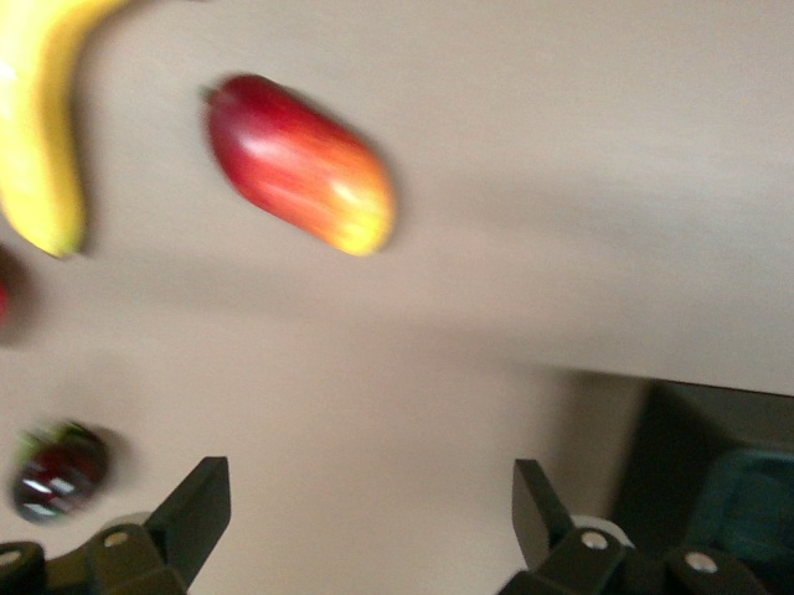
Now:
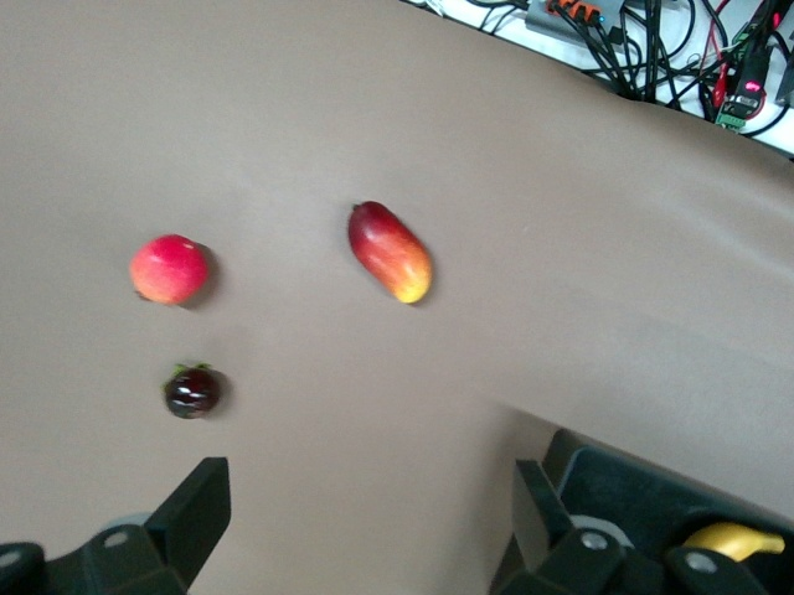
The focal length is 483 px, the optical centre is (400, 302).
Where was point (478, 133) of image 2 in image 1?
out of view
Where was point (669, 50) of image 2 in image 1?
out of view
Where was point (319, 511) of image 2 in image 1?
[318, 568]
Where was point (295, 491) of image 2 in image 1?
[276, 552]
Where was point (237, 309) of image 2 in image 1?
[84, 327]
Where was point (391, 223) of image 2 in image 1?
[287, 112]
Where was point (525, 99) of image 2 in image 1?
out of view
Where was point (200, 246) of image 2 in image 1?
out of view
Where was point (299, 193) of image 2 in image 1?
[104, 94]
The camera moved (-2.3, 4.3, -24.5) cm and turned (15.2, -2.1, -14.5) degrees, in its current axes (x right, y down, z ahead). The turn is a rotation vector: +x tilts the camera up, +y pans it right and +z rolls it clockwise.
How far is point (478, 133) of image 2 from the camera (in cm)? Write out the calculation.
In image 1: out of view, so can't triangulate
Depth by eye ≈ 55.5 cm
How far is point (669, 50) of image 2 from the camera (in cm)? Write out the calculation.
In image 1: out of view, so can't triangulate
Depth by eye ≈ 52.4 cm
